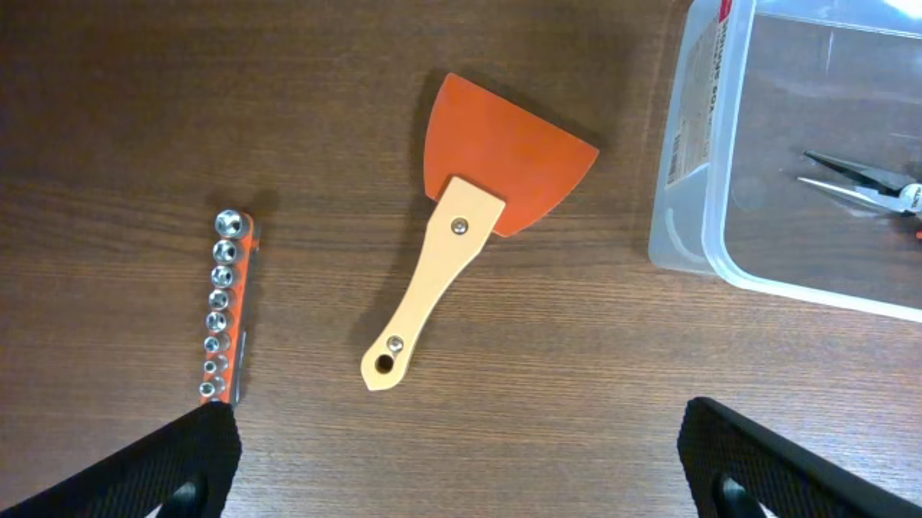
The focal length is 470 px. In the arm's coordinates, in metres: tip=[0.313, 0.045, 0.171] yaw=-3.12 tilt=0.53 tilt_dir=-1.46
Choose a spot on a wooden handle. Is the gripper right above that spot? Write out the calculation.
Wooden handle: at (468, 209)
Spot straight below the gripper: (476, 339)
Gap right in the image ≈ -0.004 m
Gap up in the image ≈ 0.074 m
Image right, in the arm's axes = (cos(yaw), sin(yaw)) = (cos(-3.12), sin(-3.12)) = (-1.000, -0.022)
Image up, in the arm's axes = (-sin(yaw), cos(yaw)) = (0.022, -1.000)
Move = gap right × image right + gap up × image up = -0.004 × (-1.000, -0.022) + 0.074 × (0.022, -1.000) = (0.006, -0.074) m
New position = tip + move = (0.313, 0.045) + (0.006, -0.074) = (0.319, -0.029) m
Distance to move = √(0.006² + (-0.074)²) = 0.074 m
Lined up (within 0.02 m)? 0.074 ≥ 0.02, so no
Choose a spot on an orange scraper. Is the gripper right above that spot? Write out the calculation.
Orange scraper: at (507, 164)
Spot straight below the gripper: (476, 339)
Gap right in the image ≈ 0.017 m
Gap up in the image ≈ 0.100 m
Image right, in the arm's axes = (cos(yaw), sin(yaw)) = (cos(-3.12), sin(-3.12)) = (-1.000, -0.022)
Image up, in the arm's axes = (-sin(yaw), cos(yaw)) = (0.022, -1.000)
Move = gap right × image right + gap up × image up = 0.017 × (-1.000, -0.022) + 0.100 × (0.022, -1.000) = (-0.015, -0.100) m
New position = tip + move = (0.313, 0.045) + (-0.015, -0.100) = (0.298, -0.055) m
Distance to move = √((-0.015)² + (-0.100)²) = 0.101 m
Lined up (within 0.02 m)? 0.101 ≥ 0.02, so no
